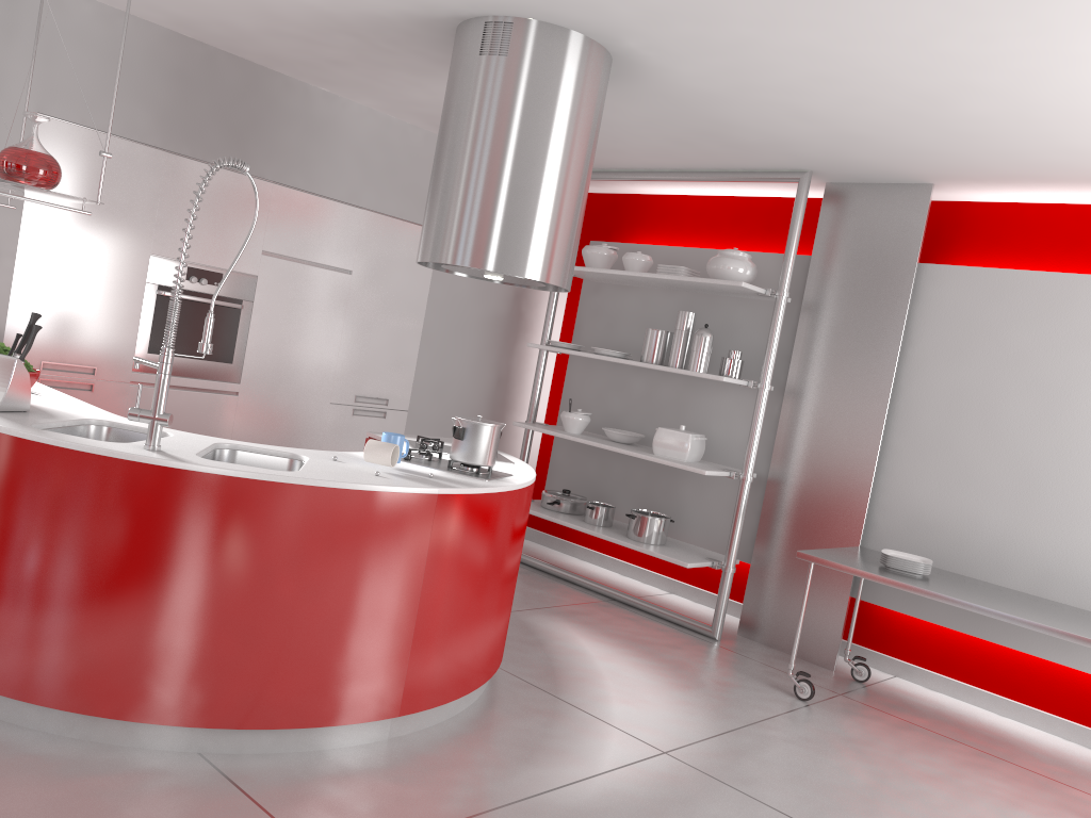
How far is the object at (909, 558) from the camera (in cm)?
442.4
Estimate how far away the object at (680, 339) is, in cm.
540.9
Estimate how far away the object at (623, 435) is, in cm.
586.9
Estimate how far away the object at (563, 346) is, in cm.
598.8
